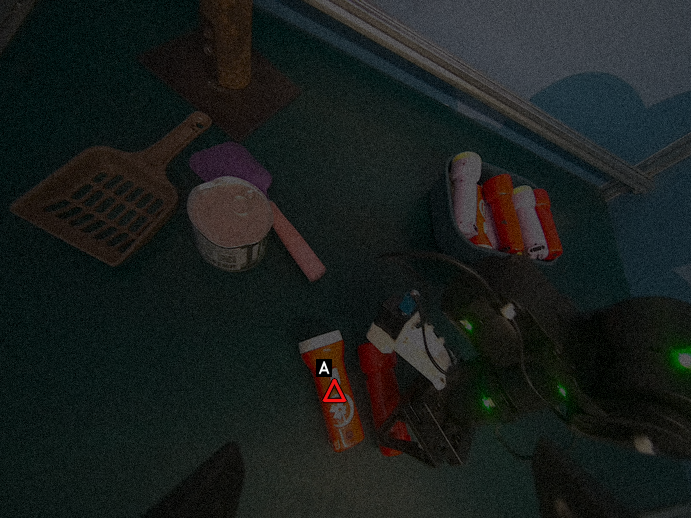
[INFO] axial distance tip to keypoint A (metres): 0.159
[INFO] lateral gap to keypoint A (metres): 0.056 to the left
